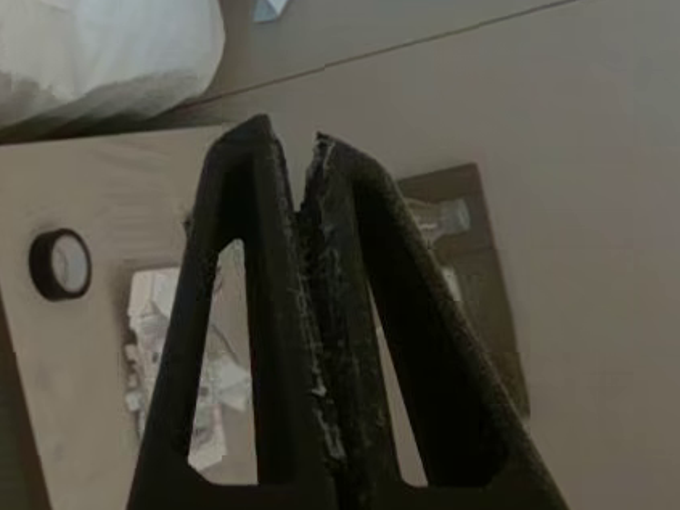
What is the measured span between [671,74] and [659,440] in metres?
0.388

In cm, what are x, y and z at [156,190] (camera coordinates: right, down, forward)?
(-17.9, -6.2, 98.9)

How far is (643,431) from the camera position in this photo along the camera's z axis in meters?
1.168

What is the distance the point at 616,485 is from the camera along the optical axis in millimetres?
1188

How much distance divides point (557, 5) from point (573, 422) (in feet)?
1.484

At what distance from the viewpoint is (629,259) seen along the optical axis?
3.724 ft

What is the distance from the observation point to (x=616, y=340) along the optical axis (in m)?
1.157

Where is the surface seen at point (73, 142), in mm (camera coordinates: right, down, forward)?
(-231, -97, 875)

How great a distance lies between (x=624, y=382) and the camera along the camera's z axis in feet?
3.814

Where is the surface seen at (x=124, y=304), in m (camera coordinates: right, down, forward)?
(-0.190, 0.043, 0.895)

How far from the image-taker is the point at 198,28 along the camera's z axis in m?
0.988

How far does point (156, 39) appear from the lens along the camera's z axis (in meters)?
0.921

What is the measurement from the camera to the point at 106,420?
0.849 m

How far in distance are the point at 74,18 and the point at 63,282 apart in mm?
210

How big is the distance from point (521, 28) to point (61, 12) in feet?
1.734

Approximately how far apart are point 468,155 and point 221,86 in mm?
306

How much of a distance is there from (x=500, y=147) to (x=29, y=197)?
0.547 metres

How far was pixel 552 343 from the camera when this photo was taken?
117.8 cm
